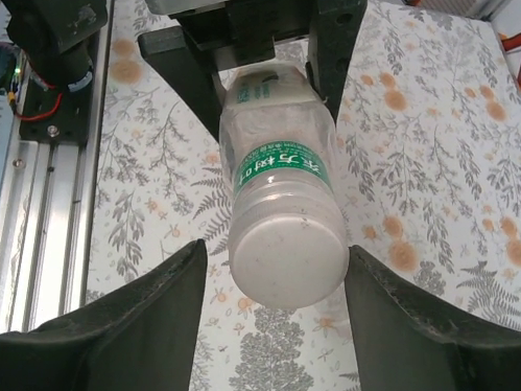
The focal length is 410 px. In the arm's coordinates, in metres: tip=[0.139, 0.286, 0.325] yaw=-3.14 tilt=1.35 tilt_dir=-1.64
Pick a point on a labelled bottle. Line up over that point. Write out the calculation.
Labelled bottle: at (287, 238)
Spot straight below the gripper: (273, 252)
Offset right in the picture ≈ -0.002 m
Offset up in the picture ≈ -0.003 m
Picture right, in the arm's axes = (cos(yaw), sin(yaw)) = (cos(-3.14), sin(-3.14)) = (-1.000, -0.002)
Picture up, in the arm's axes = (-sin(yaw), cos(yaw)) = (0.002, -1.000)
Move = offset right × picture right + offset up × picture up = -0.002 × (-1.000, -0.002) + (-0.003) × (0.002, -1.000) = (0.002, 0.003) m
Target = tip + move = (0.139, 0.286) + (0.002, 0.003) = (0.141, 0.289) m
Distance to move = √(0.002² + 0.003²) = 0.004 m
Lined up before the move (within 0.02 m)? 0.004 < 0.02, so yes
